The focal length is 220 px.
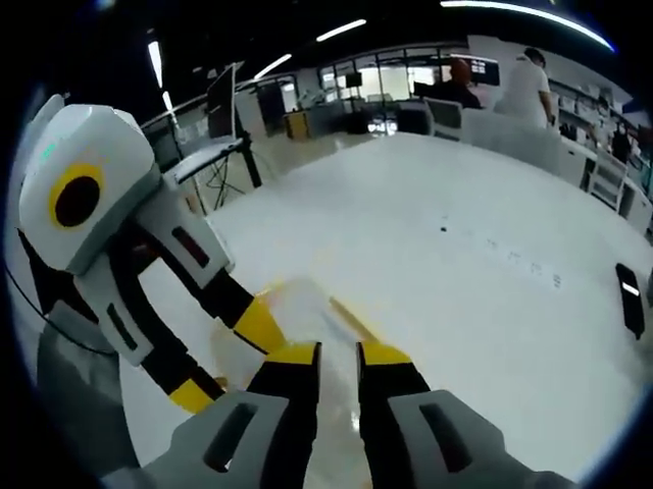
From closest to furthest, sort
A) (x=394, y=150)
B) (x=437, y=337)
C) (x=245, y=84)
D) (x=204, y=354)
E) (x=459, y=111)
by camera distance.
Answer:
(x=437, y=337) → (x=204, y=354) → (x=394, y=150) → (x=459, y=111) → (x=245, y=84)

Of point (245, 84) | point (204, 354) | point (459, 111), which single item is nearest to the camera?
point (204, 354)

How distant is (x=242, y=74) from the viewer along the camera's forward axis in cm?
380.4

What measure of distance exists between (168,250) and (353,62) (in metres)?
5.953

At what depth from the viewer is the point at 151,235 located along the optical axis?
8.2 cm

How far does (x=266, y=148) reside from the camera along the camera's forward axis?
4449 millimetres

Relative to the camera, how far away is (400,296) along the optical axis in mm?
237

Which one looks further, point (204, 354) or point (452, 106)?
point (452, 106)

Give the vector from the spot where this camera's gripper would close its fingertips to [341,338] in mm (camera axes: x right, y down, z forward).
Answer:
(-6, 39, 83)

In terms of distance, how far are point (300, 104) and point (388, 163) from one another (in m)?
5.175

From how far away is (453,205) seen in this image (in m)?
0.360

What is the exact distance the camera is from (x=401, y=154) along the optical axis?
620 mm

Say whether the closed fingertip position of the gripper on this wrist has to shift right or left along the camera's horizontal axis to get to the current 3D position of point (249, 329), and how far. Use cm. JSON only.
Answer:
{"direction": "left", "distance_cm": 5.6}

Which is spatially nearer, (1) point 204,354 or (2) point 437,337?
(2) point 437,337

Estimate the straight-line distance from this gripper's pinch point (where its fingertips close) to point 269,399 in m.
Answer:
0.080

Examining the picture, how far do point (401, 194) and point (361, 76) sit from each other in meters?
4.710

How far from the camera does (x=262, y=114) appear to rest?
171.77 inches

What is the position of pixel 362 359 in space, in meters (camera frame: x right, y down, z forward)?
(0.012, 0.050, 0.088)

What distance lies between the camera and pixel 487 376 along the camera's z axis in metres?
0.141

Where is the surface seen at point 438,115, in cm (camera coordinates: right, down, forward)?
(95.7, -124.3, 157.8)

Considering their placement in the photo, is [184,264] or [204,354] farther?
[204,354]

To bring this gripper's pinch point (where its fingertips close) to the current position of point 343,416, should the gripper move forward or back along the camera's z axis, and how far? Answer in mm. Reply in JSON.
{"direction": "forward", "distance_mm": 20}

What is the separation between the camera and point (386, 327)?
0.211 meters

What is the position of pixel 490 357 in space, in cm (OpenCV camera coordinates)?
(15.4, 10.9, 15.5)

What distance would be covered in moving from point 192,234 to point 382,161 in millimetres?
585

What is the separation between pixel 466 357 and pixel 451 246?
6.53 inches

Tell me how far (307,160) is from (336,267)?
11.329 feet
